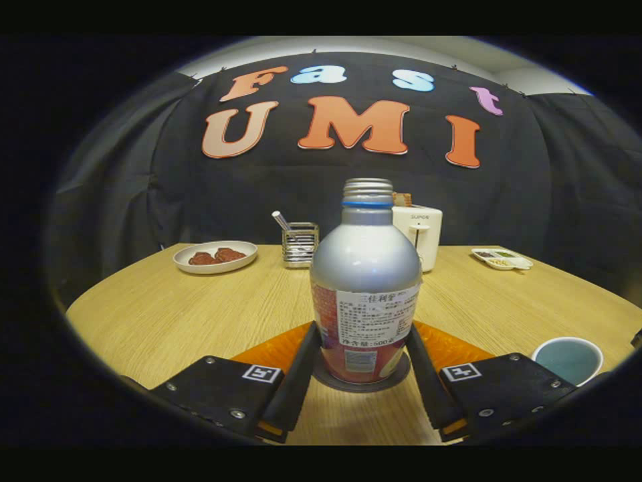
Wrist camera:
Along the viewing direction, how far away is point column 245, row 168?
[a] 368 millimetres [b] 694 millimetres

[b]

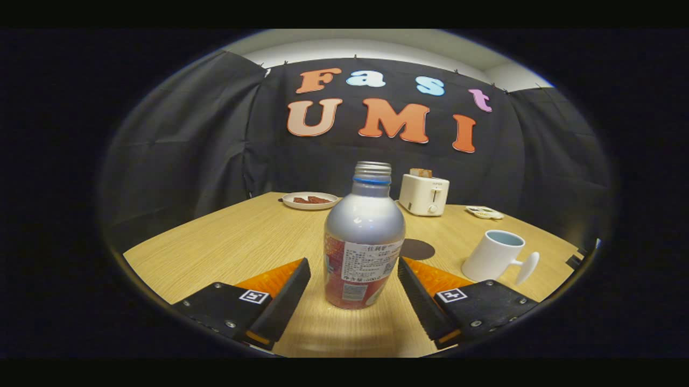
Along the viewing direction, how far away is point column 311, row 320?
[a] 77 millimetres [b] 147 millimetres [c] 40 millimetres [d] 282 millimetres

[b]

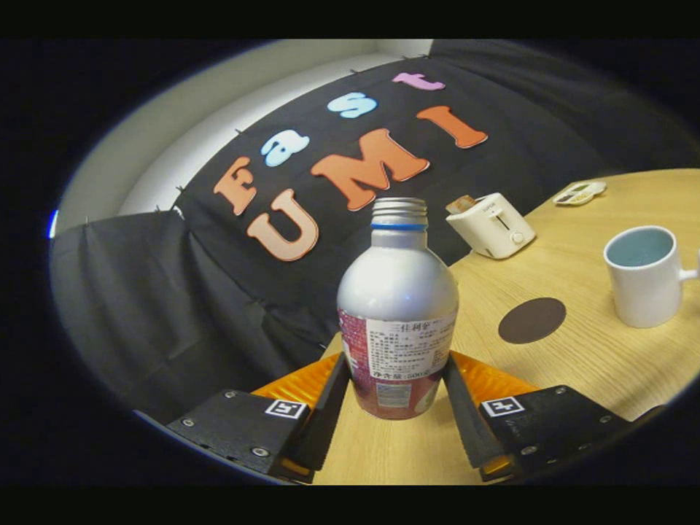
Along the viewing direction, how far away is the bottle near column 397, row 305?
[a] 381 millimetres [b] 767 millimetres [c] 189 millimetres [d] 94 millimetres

[d]

